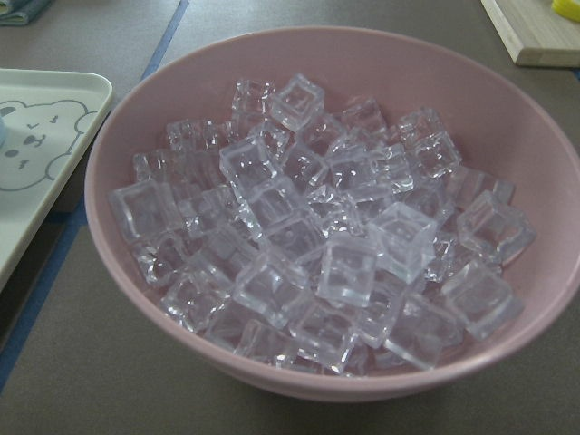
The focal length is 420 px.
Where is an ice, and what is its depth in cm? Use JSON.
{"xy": [482, 299], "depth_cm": 16.7}
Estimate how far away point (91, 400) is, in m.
0.200
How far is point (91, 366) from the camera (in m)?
0.210
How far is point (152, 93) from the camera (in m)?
0.207
